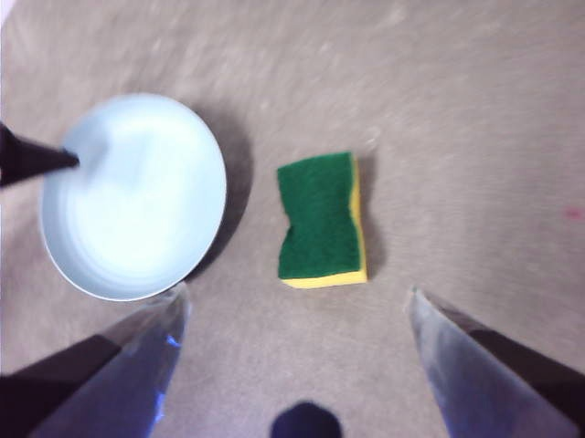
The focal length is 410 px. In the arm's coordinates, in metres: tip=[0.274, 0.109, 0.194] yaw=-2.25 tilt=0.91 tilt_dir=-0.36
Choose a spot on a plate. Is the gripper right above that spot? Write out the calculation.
Plate: pixel (131, 218)
Where the gripper would land: (397, 369)
Gap right in the image ≈ -0.263 m
Gap up in the image ≈ 0.162 m
Image right, in the arm's axes = (cos(yaw), sin(yaw)) = (cos(-2.25), sin(-2.25)) = (-0.628, -0.778)
Image up, in the arm's axes = (-sin(yaw), cos(yaw)) = (0.778, -0.628)
Move = gap right * image right + gap up * image up = -0.263 * (-0.628, -0.778) + 0.162 * (0.778, -0.628) = (0.291, 0.103) m
Goal = tip + move = (0.274, 0.109) + (0.291, 0.103) = (0.565, 0.212) m
Length of the move = sqrt(0.291^2 + 0.103^2) = 0.309 m
Lined up (within 0.02 m)? 0.309 >= 0.02, so no
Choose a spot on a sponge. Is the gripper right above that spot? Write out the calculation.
Sponge: pixel (324, 250)
Where the gripper would land: (397, 369)
Gap right in the image ≈ -0.039 m
Gap up in the image ≈ 0.080 m
Image right, in the arm's axes = (cos(yaw), sin(yaw)) = (cos(-2.25), sin(-2.25)) = (-0.628, -0.778)
Image up, in the arm's axes = (-sin(yaw), cos(yaw)) = (0.778, -0.628)
Move = gap right * image right + gap up * image up = -0.039 * (-0.628, -0.778) + 0.080 * (0.778, -0.628) = (0.087, -0.020) m
Goal = tip + move = (0.274, 0.109) + (0.087, -0.020) = (0.361, 0.089) m
Length of the move = sqrt(0.087^2 + (-0.020)^2) = 0.089 m
Lined up (within 0.02 m)? 0.089 >= 0.02, so no
